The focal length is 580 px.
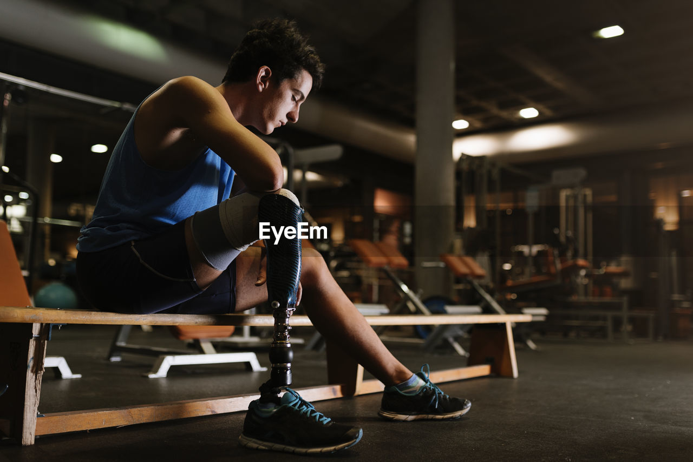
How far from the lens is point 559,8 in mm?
5945

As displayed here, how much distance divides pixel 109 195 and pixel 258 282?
1.19 feet

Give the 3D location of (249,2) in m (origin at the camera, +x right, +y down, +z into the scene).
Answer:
(-1.00, -2.36, 5.95)

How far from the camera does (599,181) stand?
9.81 m

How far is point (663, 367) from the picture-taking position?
3277mm

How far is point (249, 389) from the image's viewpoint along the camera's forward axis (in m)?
2.13

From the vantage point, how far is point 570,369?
3057mm

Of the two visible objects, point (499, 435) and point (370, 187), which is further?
point (370, 187)

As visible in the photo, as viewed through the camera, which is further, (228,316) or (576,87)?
(576,87)

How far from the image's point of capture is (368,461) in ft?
3.63

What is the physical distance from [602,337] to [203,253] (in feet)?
19.5

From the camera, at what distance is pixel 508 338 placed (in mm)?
2578

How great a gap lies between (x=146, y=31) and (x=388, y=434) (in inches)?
200

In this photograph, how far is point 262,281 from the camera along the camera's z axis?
1.21 m

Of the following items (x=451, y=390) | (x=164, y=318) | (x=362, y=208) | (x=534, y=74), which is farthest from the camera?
(x=362, y=208)

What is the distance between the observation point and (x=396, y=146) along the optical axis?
8.27 meters

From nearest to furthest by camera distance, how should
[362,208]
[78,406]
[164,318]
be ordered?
[164,318]
[78,406]
[362,208]

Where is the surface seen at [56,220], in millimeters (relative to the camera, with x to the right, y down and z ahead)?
(-3625, -125, 7188)

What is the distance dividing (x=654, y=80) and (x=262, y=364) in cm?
733

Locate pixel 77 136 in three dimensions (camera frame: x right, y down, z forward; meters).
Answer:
(-3.50, -1.23, 7.48)

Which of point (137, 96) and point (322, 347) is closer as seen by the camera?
point (322, 347)

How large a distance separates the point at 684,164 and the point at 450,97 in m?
5.08

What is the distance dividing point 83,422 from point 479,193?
515 centimetres
